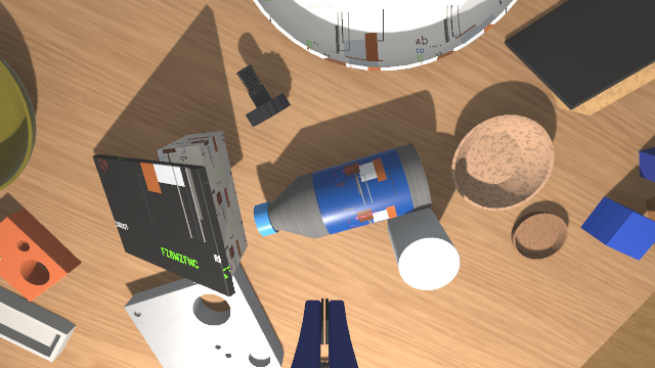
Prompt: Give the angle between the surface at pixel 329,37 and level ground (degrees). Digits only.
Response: 30

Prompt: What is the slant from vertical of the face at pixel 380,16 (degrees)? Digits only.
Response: 90

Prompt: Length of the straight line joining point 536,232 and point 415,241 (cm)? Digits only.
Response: 15.8

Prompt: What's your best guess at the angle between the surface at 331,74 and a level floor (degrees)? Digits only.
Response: 0

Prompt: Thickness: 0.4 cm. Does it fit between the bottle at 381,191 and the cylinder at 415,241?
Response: yes

